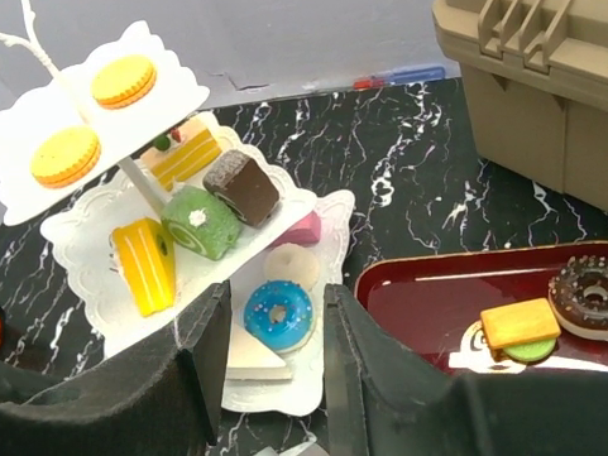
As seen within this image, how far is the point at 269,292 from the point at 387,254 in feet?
0.410

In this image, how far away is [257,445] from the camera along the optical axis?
1.548 ft

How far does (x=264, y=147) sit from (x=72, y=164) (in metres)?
0.388

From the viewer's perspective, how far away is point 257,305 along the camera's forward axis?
0.514m

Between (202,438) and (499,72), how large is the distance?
15.91 inches

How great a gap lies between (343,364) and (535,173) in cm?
49.1

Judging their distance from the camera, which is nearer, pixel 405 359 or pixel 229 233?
pixel 405 359

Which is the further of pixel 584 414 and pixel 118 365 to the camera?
pixel 118 365

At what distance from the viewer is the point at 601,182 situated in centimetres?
46.7

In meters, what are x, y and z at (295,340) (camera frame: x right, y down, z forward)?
(-0.008, 0.102, 0.495)

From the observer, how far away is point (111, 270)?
1.451ft

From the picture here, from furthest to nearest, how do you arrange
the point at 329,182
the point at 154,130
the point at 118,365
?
the point at 329,182
the point at 154,130
the point at 118,365

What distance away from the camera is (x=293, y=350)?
50.5cm

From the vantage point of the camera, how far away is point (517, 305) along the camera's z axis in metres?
0.453

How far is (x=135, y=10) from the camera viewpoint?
736 millimetres

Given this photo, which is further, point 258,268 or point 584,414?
point 258,268

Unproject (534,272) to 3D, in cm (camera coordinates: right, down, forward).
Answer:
(20.4, 3.9, 48.4)

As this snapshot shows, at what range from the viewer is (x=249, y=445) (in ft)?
1.554

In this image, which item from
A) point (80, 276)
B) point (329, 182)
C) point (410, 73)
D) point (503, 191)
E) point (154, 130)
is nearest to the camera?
point (154, 130)

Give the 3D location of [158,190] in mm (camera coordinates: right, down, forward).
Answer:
(-120, -31, 452)

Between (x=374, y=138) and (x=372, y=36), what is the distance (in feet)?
0.457

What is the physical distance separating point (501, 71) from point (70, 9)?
0.603 m

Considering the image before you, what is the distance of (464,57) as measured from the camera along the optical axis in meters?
0.446
